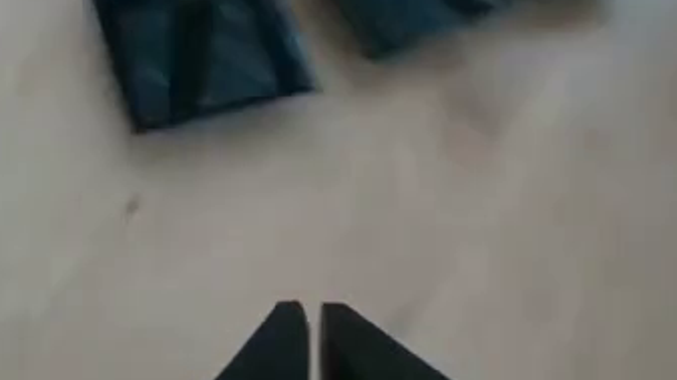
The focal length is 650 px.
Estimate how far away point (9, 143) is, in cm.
20.0
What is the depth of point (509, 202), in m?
0.222
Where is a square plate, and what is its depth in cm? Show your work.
Position in the image: (195, 25)
Edges: (108, 53), (284, 8)
Span in pixels = √((284 − 108)² + (53 − 8)²) = 182 px
Physical span ≈ 6.0 cm
Distance = focal length × physical span / span in pixels = 650 × 6.0 / 182 = 21.4 cm
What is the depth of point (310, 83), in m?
0.212
